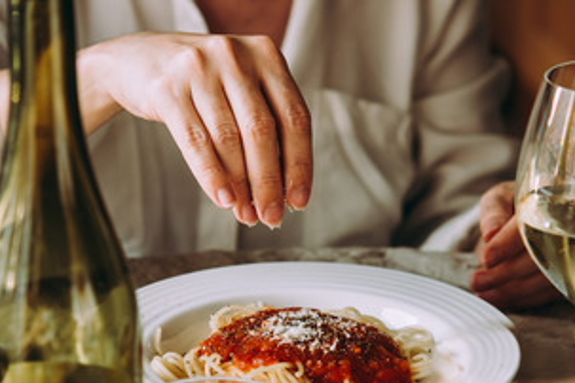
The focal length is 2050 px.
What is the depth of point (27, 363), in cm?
106.2
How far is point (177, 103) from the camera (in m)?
1.27
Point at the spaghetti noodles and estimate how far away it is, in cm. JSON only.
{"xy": [308, 355], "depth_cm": 128.6}
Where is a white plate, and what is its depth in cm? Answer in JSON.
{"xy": [331, 289], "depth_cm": 140.8}
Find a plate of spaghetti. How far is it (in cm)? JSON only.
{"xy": [319, 334], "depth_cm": 129.5}
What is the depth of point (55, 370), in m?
1.06
